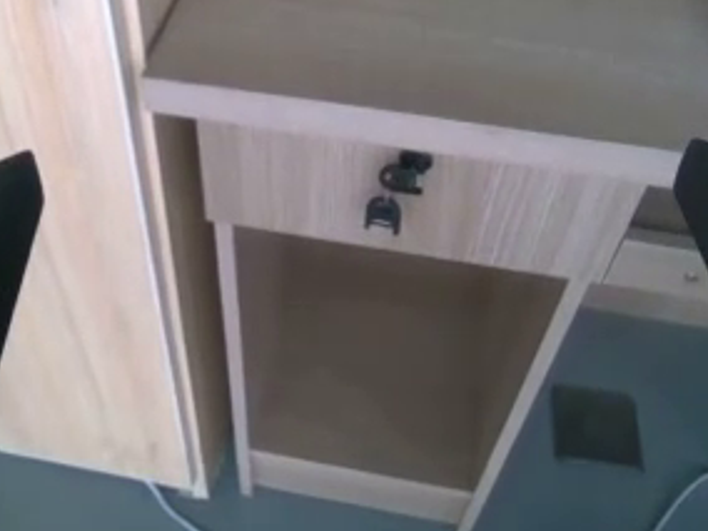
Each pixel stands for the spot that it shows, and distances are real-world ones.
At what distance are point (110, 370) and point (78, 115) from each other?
31.0cm

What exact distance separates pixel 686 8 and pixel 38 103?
17.11 inches

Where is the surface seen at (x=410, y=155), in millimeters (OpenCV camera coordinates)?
(33, -68, 510)

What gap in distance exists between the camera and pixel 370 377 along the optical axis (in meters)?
0.976

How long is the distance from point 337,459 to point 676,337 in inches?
20.84

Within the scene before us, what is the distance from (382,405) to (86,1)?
63.5 centimetres

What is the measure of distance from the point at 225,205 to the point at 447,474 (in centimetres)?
48.7

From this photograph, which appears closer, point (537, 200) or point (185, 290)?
point (537, 200)

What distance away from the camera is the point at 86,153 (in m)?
0.526

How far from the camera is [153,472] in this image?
2.947 ft

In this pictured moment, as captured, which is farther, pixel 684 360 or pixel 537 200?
pixel 684 360

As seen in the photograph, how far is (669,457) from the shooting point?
1073mm

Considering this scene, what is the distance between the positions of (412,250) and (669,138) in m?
0.182

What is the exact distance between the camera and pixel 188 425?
2.704 ft

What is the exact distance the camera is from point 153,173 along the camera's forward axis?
1.802 feet

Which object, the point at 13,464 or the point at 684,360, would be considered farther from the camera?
the point at 684,360

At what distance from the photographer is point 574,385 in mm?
1109

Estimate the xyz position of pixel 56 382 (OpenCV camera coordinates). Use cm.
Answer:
(-28.9, 11.4, 76.9)

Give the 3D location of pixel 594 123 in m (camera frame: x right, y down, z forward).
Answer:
(0.138, -0.083, 0.483)

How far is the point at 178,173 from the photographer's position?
583 millimetres

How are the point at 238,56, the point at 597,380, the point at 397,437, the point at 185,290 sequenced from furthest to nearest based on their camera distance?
the point at 597,380 → the point at 397,437 → the point at 185,290 → the point at 238,56

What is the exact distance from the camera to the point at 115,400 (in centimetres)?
78.2

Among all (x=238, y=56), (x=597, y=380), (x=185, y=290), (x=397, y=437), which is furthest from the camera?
(x=597, y=380)
